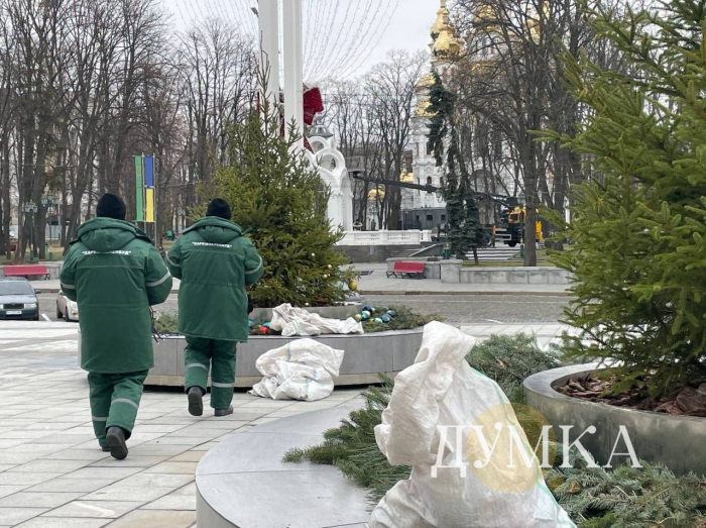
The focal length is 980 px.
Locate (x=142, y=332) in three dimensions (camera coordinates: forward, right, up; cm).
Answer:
(725, -156, -51)

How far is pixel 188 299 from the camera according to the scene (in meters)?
8.72

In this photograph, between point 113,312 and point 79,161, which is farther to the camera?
point 79,161

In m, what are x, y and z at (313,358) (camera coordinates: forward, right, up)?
(9.99, -0.41, -0.97)

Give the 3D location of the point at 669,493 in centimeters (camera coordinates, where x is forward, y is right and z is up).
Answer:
(375, 121, -88)

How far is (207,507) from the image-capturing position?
14.0ft

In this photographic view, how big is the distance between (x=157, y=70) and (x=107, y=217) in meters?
45.5

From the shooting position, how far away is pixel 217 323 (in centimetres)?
860

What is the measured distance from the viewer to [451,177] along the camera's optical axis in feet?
150

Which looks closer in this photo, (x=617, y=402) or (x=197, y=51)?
(x=617, y=402)

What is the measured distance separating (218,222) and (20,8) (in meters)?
44.4

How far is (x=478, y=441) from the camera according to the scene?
11.1ft

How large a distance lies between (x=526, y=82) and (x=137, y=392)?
98.3 feet

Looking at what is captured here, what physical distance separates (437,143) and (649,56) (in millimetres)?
39550

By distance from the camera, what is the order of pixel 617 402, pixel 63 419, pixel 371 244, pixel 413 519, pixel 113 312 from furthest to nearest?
1. pixel 371 244
2. pixel 63 419
3. pixel 113 312
4. pixel 617 402
5. pixel 413 519

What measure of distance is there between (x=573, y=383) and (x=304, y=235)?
668 centimetres

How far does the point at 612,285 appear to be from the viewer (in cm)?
467

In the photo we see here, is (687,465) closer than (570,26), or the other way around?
(687,465)

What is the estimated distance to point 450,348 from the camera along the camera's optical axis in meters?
3.39

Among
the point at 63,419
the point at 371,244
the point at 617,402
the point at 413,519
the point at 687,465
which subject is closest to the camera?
the point at 413,519

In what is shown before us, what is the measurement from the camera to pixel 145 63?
168 ft

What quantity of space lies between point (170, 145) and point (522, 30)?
2834cm

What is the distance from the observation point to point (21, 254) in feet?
169
